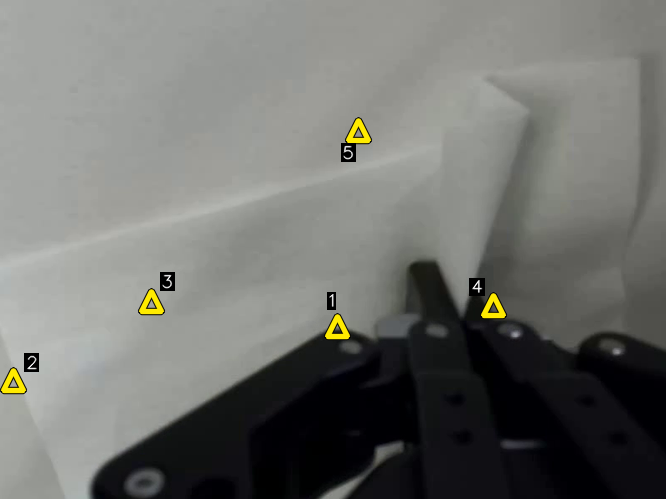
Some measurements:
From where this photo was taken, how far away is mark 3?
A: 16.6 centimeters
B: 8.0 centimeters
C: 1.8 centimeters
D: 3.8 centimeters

A

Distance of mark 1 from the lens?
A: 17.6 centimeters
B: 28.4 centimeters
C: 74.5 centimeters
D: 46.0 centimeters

A

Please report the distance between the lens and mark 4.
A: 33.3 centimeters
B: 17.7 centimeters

B

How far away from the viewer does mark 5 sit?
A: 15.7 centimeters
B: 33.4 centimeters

A

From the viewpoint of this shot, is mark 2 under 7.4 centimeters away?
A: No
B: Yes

A

